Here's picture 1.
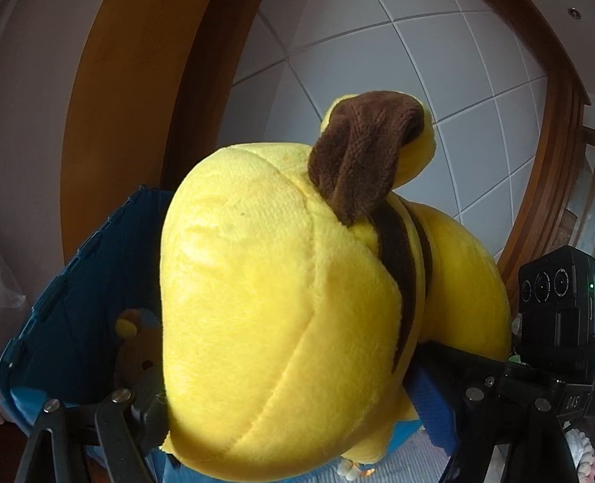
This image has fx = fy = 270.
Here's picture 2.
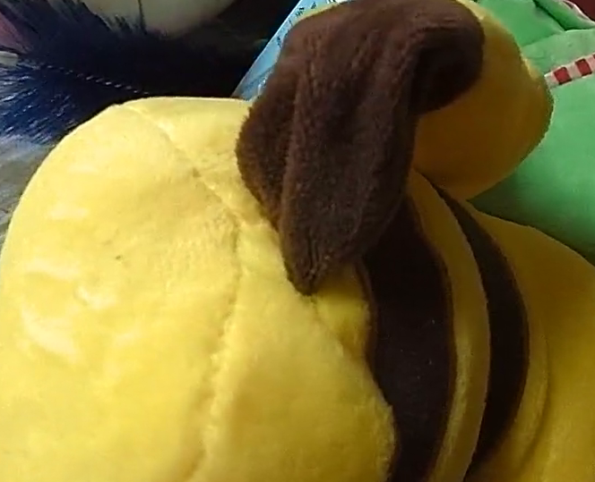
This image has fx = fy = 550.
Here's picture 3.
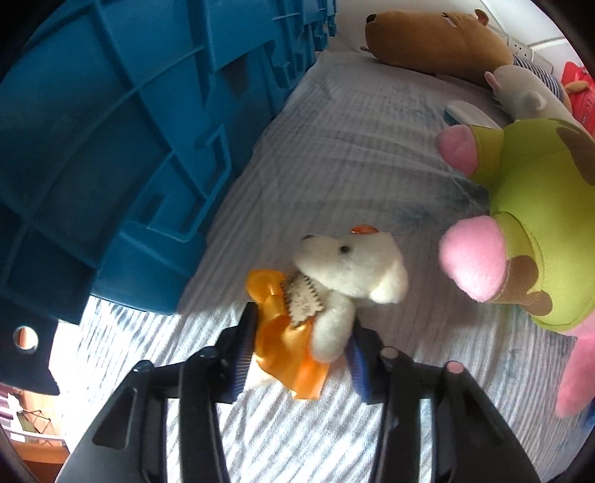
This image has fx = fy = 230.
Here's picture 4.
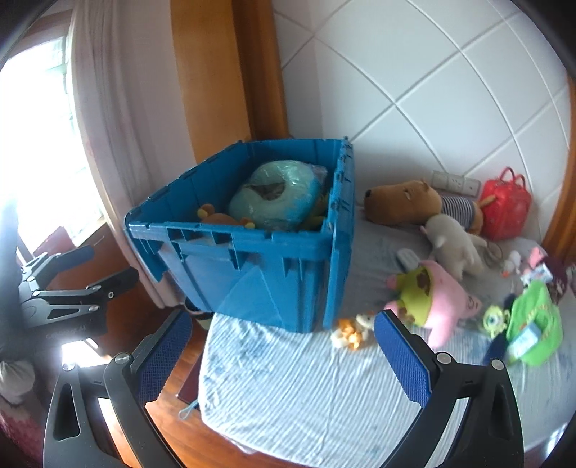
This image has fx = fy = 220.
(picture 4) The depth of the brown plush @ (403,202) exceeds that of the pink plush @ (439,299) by 29 centimeters.
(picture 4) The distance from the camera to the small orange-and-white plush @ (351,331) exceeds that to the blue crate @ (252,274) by 7 centimeters.
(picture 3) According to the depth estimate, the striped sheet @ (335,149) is 20 centimeters from the camera.
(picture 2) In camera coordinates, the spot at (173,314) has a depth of 7 centimeters.
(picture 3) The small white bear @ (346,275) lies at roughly 9 centimeters from the camera.
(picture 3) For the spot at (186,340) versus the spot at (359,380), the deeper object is the spot at (186,340).
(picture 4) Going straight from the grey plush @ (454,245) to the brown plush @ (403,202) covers 23 centimeters.
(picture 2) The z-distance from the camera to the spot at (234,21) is 25 centimeters.
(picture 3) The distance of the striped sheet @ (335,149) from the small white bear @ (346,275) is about 15 centimeters.
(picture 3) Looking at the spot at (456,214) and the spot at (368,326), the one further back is the spot at (456,214).
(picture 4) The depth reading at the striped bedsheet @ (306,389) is 37 centimeters.
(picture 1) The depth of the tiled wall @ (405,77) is 77 centimeters.
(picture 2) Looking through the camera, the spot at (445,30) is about 7 centimeters away.
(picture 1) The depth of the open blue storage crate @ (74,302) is 21 centimeters.
